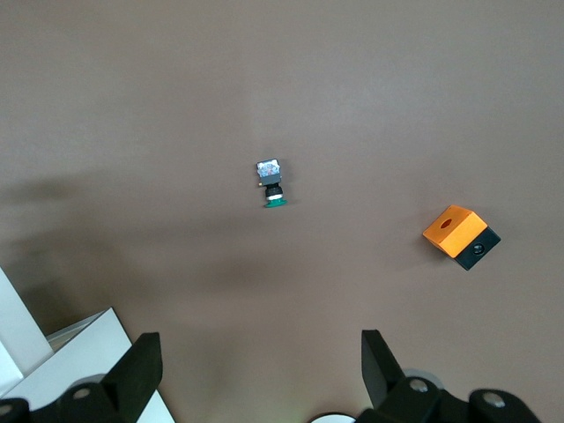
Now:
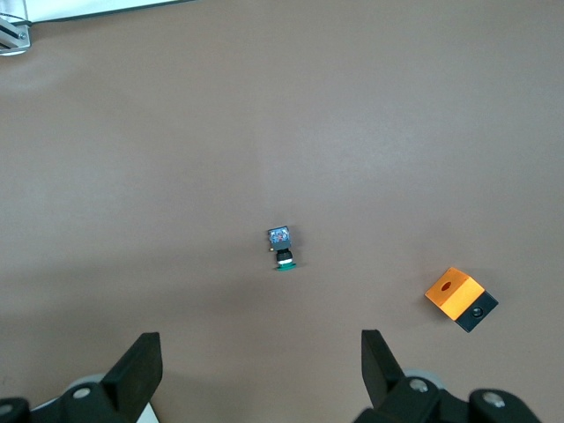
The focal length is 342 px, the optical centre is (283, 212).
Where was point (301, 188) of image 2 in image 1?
[293, 117]
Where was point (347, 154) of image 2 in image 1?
[344, 78]
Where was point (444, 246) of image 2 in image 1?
[446, 182]
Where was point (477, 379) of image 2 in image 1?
[475, 321]
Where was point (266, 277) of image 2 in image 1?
[254, 215]
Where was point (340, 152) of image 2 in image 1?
[336, 76]
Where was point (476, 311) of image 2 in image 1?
[477, 248]
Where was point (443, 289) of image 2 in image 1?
[443, 226]
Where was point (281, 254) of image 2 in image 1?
[270, 189]
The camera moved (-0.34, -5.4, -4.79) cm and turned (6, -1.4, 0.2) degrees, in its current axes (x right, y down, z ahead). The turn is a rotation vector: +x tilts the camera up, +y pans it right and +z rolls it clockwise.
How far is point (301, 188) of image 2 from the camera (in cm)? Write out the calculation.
Same point in image 1: (293, 117)
Lens distortion: small
Without the rotation = (293, 117) rotated by (-6, 1.4, -0.2) degrees = (301, 155)
Shift in y = 155 - 188 = -33 px
Pixels from centre = 155 - 212 = -57 px
Depth = (focal length × move down - pixels from centre × move ahead) / shift = (342 × (-5.4) - (-57) × (-4.79)) / (-33) = (-1846.8 - 273.03) / (-33) = -2119.83 / (-33) = 64.2 cm
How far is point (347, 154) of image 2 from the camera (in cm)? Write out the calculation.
Same point in image 1: (344, 78)
Lens distortion: small
Without the rotation = (344, 78) rotated by (-6, 1.4, -0.2) degrees = (350, 117)
Shift in y = 117 - 154 = -37 px
Pixels from centre = 117 - 212 = -95 px
Depth = (focal length × move down - pixels from centre × move ahead) / shift = (342 × (-5.4) - (-95) × (-4.79)) / (-37) = (-1846.8 - 455.05) / (-37) = -2301.85 / (-37) = 62.2 cm
